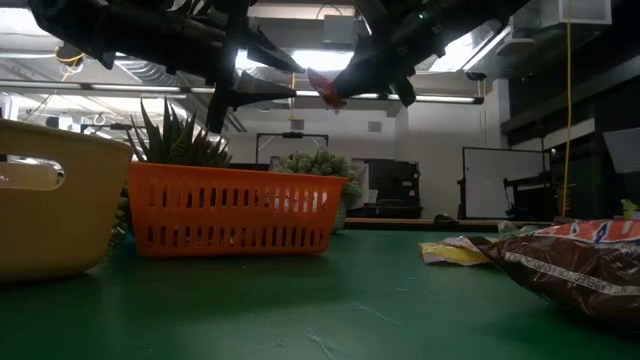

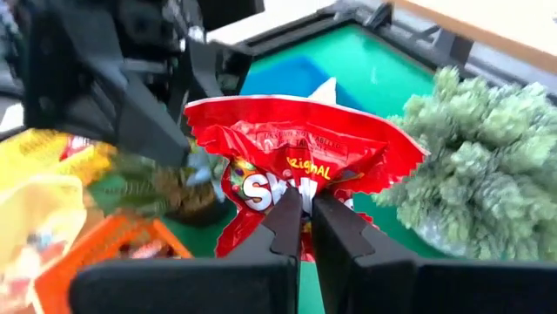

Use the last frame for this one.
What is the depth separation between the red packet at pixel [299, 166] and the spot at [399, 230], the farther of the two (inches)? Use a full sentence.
Taking the red packet at pixel [299, 166] as the reference, the spot at [399, 230] is farther away by 7.4 inches.
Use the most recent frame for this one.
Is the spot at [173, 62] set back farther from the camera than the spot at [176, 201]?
no
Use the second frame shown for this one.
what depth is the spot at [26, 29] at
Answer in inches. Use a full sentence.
The photo places the spot at [26, 29] at a depth of 4.4 inches.
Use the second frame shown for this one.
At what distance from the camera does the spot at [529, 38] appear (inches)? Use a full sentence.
The range from the camera to the spot at [529, 38] is 16.6 inches.
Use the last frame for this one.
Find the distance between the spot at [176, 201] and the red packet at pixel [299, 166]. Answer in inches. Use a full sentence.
The real-world distance between the spot at [176, 201] and the red packet at pixel [299, 166] is approximately 7.4 inches.
